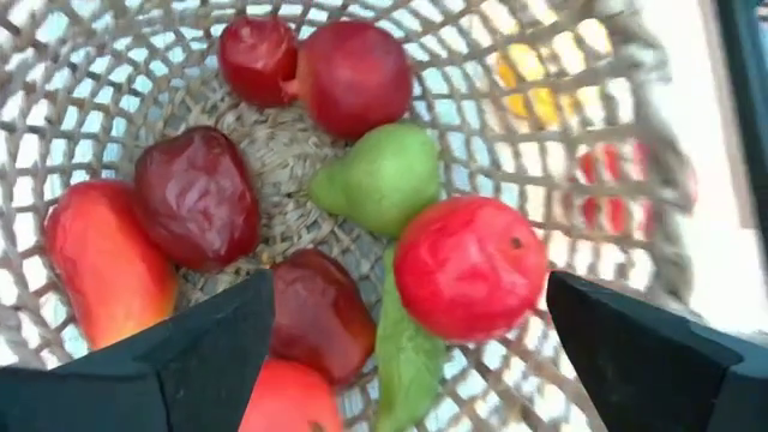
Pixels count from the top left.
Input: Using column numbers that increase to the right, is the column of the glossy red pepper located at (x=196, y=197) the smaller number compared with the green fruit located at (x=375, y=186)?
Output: Yes
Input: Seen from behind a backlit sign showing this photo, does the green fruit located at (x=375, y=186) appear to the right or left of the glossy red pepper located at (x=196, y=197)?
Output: Left
